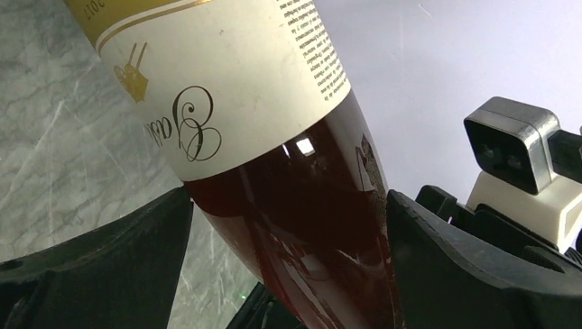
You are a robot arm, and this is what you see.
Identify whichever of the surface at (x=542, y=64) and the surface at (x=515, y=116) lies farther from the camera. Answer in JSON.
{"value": "surface at (x=542, y=64)"}

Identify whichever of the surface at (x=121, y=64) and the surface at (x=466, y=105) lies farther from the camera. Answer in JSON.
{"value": "surface at (x=466, y=105)"}

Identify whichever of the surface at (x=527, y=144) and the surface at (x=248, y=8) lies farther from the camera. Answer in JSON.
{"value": "surface at (x=527, y=144)"}

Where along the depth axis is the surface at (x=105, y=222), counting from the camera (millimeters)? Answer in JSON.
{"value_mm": 261}

